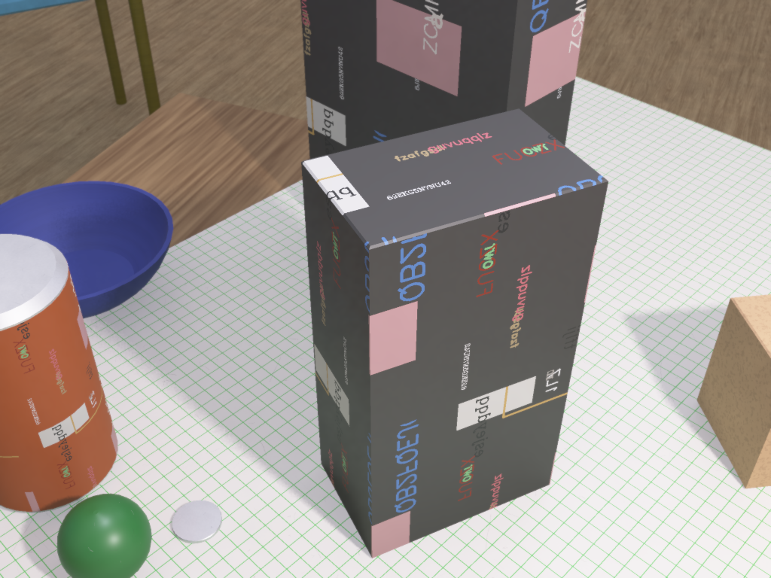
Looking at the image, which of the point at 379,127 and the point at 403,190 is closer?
the point at 403,190

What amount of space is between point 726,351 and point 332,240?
0.750 ft

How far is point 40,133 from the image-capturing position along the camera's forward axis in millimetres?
2208

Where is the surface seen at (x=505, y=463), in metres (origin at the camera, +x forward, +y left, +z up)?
(0.409, -0.055, -0.081)

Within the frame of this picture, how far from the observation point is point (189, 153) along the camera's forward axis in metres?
0.683

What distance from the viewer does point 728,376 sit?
0.445m

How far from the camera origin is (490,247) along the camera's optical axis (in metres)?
0.319

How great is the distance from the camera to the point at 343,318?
1.121 ft

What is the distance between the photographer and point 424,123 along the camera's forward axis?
49.1 centimetres

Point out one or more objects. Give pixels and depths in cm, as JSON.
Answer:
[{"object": "bowl", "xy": [96, 236], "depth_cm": 58.2}, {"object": "ball", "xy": [104, 538], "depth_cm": 37.3}]

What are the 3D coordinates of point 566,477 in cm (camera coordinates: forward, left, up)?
(44.3, -9.0, -9.4)

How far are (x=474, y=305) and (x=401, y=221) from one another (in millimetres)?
50

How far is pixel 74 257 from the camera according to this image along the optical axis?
0.573m

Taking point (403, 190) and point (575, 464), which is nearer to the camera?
point (403, 190)

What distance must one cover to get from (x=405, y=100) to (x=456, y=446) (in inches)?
8.09

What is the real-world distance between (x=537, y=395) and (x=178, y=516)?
17.9 cm

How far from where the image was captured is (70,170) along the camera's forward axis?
2.077 meters

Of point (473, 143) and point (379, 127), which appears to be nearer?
point (473, 143)
